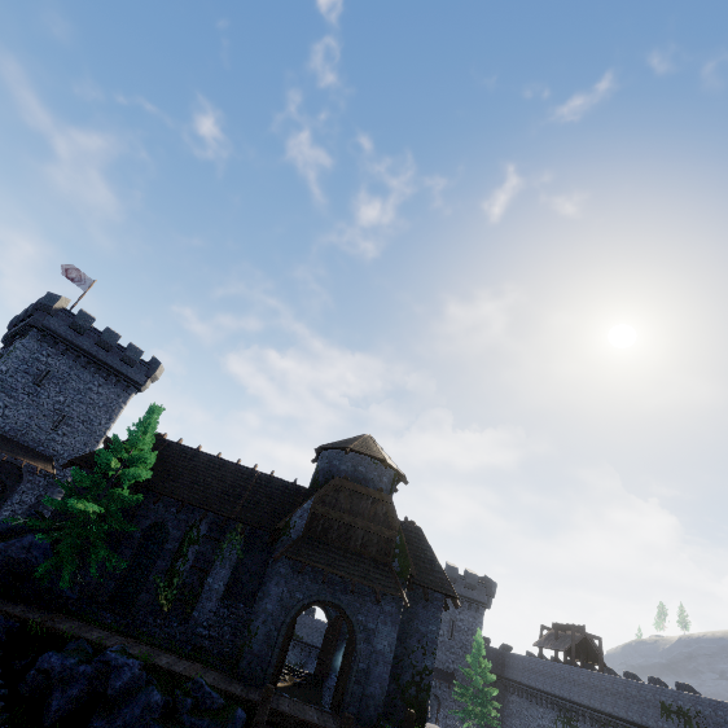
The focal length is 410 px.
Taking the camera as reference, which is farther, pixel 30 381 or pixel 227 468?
pixel 30 381

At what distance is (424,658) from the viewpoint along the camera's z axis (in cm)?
2120

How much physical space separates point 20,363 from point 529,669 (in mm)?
57843

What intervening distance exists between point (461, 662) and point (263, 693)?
4348 centimetres

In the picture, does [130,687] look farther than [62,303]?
No

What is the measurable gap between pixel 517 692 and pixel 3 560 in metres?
52.6

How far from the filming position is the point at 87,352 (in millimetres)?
36151

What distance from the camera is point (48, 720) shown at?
1239 centimetres

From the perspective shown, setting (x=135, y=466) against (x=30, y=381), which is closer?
(x=135, y=466)

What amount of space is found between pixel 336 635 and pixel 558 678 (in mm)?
28036

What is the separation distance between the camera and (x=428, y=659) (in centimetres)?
2121

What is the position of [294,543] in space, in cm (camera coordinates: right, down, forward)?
(-327, 835, 1952)

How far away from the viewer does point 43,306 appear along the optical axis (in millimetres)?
33895

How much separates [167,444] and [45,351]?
18225 millimetres

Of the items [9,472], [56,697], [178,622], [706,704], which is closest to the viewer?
[56,697]

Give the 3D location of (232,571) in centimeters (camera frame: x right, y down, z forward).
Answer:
(-682, 1071, 2154)

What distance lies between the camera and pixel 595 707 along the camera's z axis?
36119 millimetres

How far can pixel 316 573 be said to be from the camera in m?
19.5

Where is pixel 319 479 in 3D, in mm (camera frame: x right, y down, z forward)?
(-2824, 7173, 25846)

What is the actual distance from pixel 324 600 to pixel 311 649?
128 ft

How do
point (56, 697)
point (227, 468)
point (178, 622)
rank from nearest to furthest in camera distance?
point (56, 697), point (178, 622), point (227, 468)

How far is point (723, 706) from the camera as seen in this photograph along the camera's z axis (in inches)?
1050

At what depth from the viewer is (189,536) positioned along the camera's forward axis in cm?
2179
